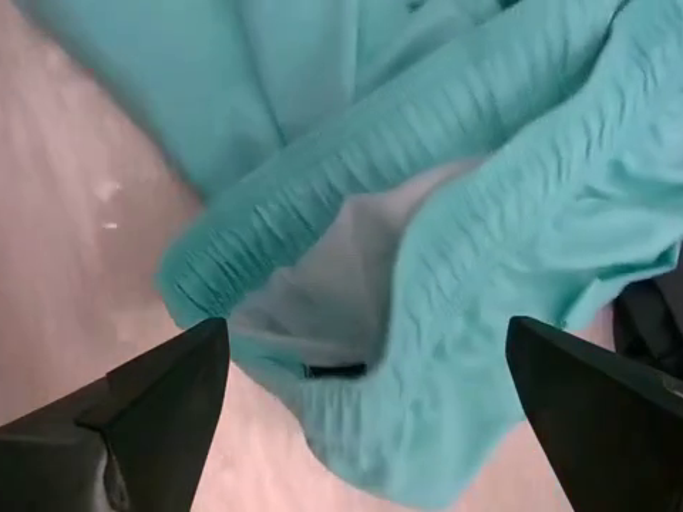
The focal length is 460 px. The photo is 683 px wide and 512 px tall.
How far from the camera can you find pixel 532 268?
0.221 m

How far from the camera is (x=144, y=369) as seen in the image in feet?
0.251

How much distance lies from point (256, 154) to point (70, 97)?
0.258 feet

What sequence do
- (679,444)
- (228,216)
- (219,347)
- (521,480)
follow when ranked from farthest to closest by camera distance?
(521,480) → (228,216) → (219,347) → (679,444)

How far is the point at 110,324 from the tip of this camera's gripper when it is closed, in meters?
0.139

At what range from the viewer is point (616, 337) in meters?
0.273

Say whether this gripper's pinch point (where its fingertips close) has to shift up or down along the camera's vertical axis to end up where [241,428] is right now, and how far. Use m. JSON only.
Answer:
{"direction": "down", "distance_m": 0.063}

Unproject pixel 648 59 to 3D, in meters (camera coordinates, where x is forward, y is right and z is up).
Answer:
(0.215, 0.141, 0.090)

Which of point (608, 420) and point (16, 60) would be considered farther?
point (16, 60)

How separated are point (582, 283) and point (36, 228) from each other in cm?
25.2

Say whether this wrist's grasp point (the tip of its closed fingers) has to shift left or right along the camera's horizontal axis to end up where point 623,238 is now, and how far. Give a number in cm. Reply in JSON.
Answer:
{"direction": "right", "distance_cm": 13.1}

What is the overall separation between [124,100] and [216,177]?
0.048m

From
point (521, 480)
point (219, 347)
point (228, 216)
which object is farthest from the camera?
point (521, 480)

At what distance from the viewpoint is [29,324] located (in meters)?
0.188

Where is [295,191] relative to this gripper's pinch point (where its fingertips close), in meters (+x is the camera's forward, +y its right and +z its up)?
(0.066, -0.024, 0.045)

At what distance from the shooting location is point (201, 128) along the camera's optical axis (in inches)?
7.72

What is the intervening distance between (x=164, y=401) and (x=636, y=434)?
0.072m

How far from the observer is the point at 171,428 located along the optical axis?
0.074 metres

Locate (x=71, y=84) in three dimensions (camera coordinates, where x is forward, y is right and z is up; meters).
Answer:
(0.183, -0.110, 0.070)

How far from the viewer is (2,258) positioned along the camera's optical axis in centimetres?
18.3

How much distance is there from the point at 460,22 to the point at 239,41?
10.2 cm

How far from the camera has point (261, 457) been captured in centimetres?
22.2

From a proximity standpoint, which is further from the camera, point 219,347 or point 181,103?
point 181,103

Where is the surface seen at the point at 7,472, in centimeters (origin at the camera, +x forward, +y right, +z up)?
(4.1, -3.1, -2.0)

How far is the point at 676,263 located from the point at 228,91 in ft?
0.787

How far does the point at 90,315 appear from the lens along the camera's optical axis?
0.194 meters
